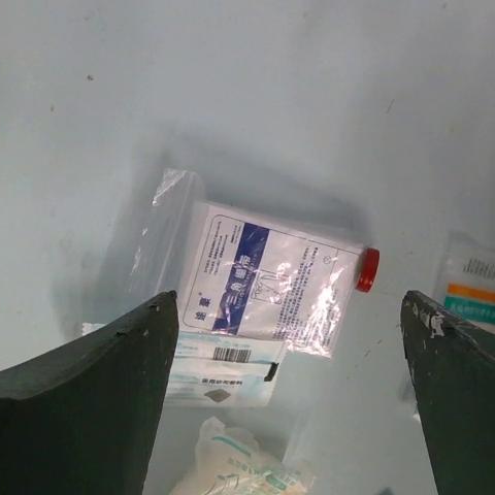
Operator: To shift the view from the barcode packet at 223,366 toward the red cap at 368,270, should the camera pan right or left?
[A] left [B] right
Robot: B
Operator: Would the barcode packet at 223,366 have to shift right in the image to move horizontally toward the red cap at 368,270?
[A] yes [B] no
Robot: A
Operator: In OpenGL-style texture coordinates with v = 0 at the bottom of the image, which has the smaller v, the barcode packet at 223,366 or the red cap at 368,270?
[A] the barcode packet [B] the red cap
Robot: A
